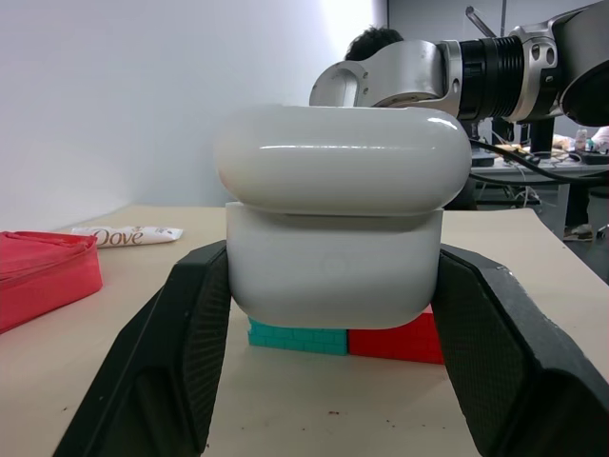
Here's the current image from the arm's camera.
how far is the spot at pixel (131, 329) from the spot at pixel (401, 290) in real life
Give it in inches. No need to be exact. Just the number. Answer: 2
Which is farther out, the spot at pixel (574, 262) or the spot at pixel (518, 49)? Answer: spot at pixel (574, 262)
Quick one: the spot at pixel (396, 82) nearer the lens than the spot at pixel (192, 399)? Answer: no
Not the pixel distance, the real one: how far is the spot at pixel (574, 262) from the spot at pixel (396, 82), in inches? No need to be exact. Just the number. Answer: 14
Is the gap between the camera and the spot at pixel (131, 329) smaller than 1 in? Answer: no
